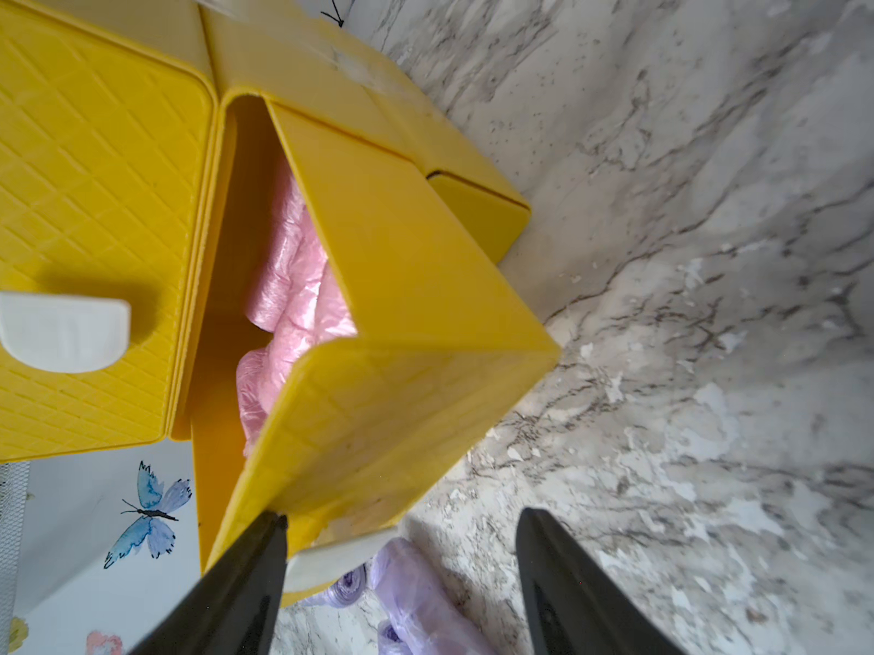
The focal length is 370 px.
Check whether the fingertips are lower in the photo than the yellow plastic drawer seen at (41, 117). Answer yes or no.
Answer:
Yes.
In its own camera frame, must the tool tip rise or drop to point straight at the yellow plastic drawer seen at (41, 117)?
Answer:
up
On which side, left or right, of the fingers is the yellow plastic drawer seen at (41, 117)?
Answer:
left
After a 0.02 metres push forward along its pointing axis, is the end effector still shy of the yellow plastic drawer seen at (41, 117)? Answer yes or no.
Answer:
Yes.
